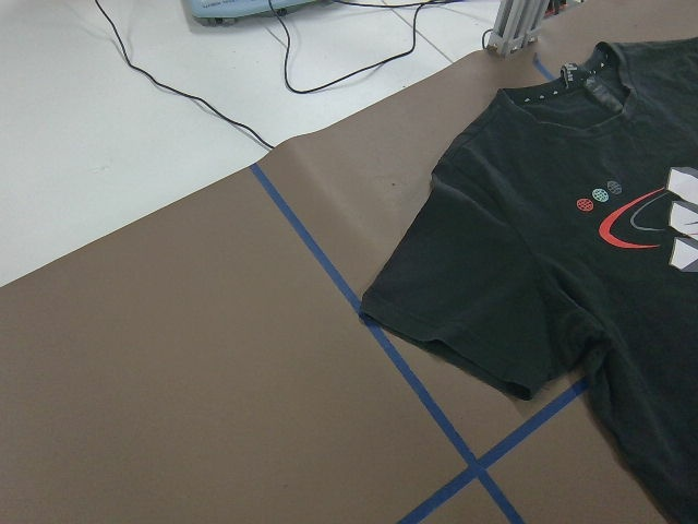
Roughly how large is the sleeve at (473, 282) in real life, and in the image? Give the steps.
Physical size ~ 17.7 cm
Endpoints: (403, 240), (557, 332)
Size in pixels = sqrt((557 - 403)**2 + (332 - 240)**2) = 179 px
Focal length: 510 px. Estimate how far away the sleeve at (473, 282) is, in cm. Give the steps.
Distance = focal length * physical size / size in pixels = 510 * 17.7 / 179 = 50.4 cm
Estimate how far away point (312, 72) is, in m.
0.821
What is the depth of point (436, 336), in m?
0.484
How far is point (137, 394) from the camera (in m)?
0.464
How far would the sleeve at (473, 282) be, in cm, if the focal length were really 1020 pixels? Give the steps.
Distance = focal length * physical size / size in pixels = 1020 * 17.7 / 179 = 100.9 cm
